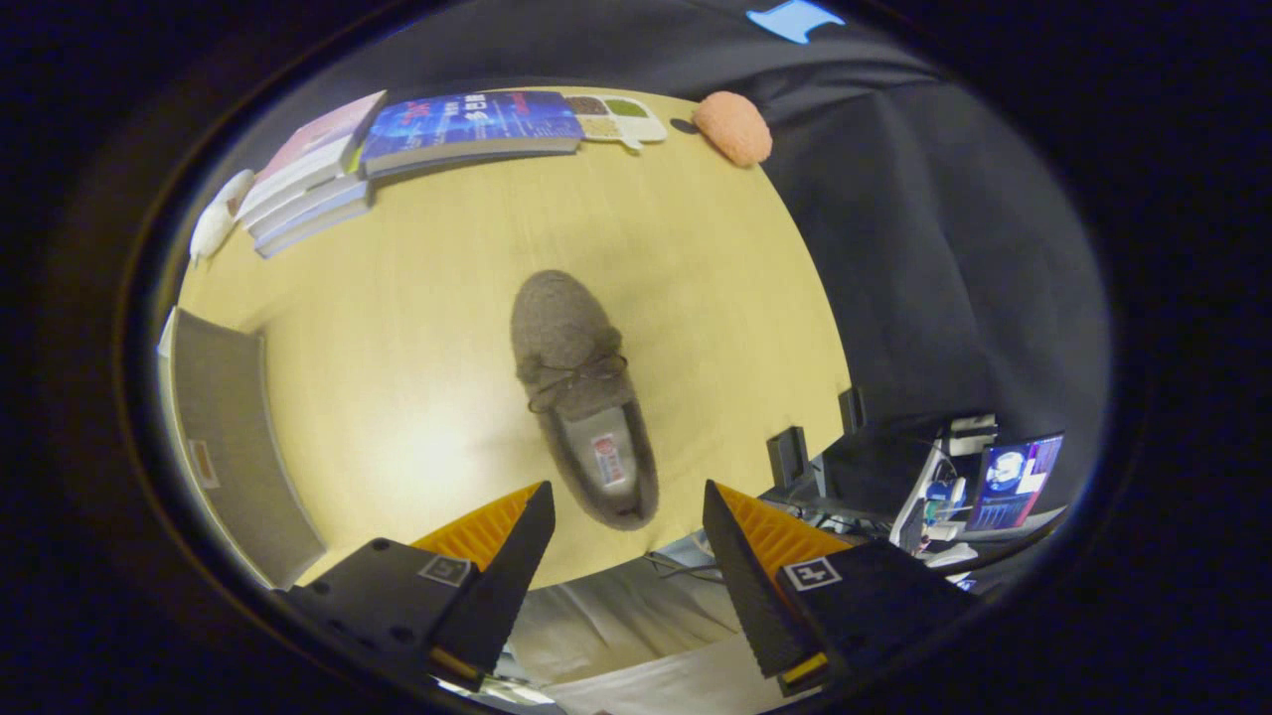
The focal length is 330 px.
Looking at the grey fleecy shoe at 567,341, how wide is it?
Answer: roughly 3 inches
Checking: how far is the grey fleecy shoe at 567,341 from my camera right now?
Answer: roughly 9 inches
